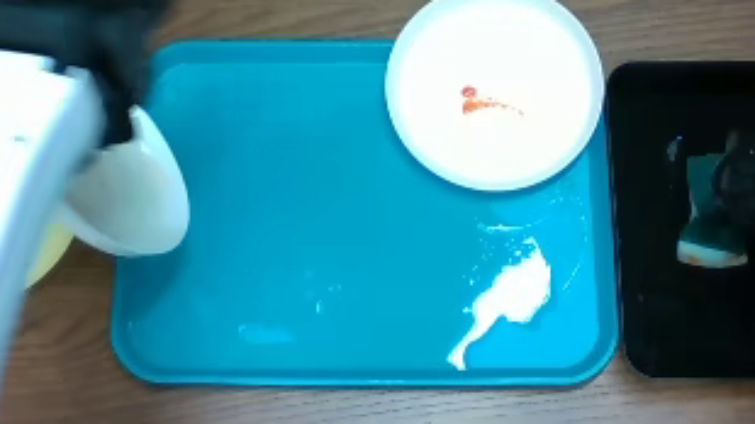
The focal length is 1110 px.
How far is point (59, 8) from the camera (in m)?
0.51
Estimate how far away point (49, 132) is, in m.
0.48
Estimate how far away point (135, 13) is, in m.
0.54
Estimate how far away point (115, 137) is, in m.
0.70
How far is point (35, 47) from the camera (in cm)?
50.0
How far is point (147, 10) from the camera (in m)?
0.61
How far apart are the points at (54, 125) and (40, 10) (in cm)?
6.1
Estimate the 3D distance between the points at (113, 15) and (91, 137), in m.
0.06
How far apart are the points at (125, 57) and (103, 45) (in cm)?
2.5
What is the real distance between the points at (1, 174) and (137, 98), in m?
0.14
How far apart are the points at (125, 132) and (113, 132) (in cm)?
0.8
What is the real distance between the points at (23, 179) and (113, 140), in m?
0.23
